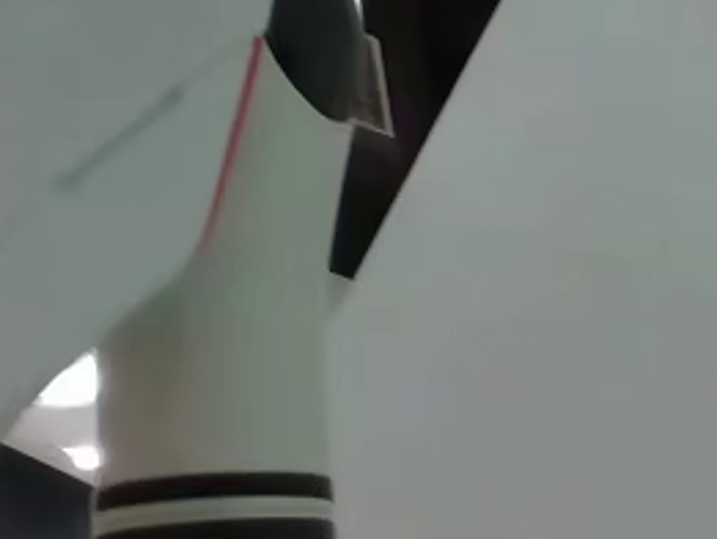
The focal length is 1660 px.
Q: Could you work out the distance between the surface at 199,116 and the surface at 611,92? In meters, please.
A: From the surface at 199,116 to the surface at 611,92 it is 0.483 meters.
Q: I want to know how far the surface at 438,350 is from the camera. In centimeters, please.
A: The estimated depth of the surface at 438,350 from the camera is 79.1 centimeters.
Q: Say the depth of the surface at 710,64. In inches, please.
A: The depth of the surface at 710,64 is 32.7 inches.
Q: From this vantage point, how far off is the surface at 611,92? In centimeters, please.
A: From the viewpoint of this photo, the surface at 611,92 is 83.1 centimeters away.
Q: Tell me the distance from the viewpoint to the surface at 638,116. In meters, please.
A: The surface at 638,116 is at a depth of 0.824 meters.
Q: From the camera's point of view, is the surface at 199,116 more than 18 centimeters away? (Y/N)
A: Y
